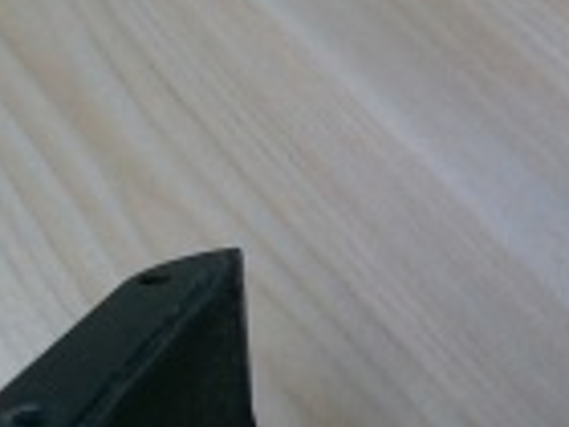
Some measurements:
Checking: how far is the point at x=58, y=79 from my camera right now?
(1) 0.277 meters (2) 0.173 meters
(2) 0.173 meters
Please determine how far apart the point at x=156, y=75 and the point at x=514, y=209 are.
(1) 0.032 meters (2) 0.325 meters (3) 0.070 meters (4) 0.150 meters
(3) 0.070 meters
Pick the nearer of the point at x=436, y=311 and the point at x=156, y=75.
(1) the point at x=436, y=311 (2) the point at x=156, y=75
(1) the point at x=436, y=311
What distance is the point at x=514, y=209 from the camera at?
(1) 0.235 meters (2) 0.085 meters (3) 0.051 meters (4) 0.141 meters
(4) 0.141 meters
